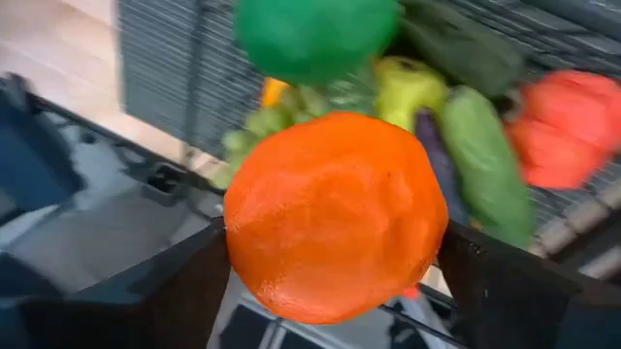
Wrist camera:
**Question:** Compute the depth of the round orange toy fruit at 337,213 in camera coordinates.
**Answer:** It's about 0.083 m away.

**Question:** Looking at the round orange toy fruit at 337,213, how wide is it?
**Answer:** Around 0.065 m, I'd say.

